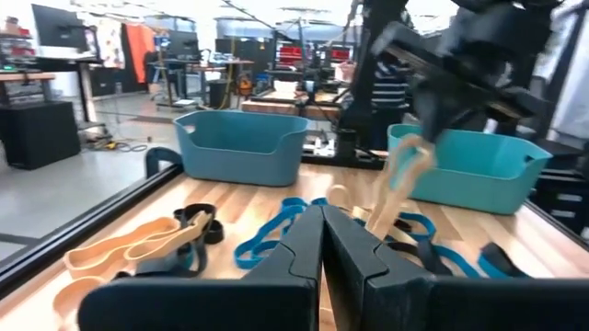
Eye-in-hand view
> distance camera the spot at pixel (275, 166)
Answer in cm.
The spot at pixel (275, 166) sits about 59 cm away.
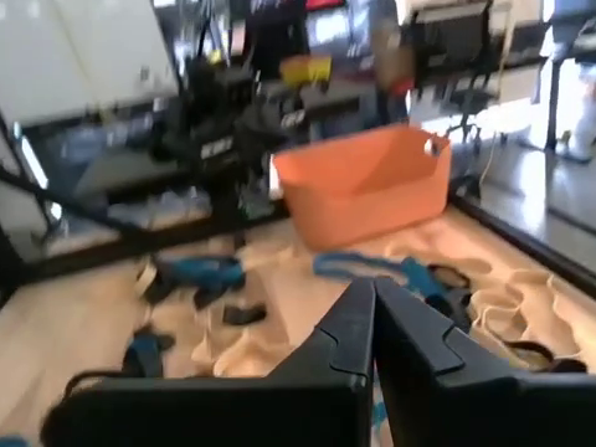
> distance camera the spot at pixel (164, 286)
Answer in cm.
The spot at pixel (164, 286) sits about 59 cm away.
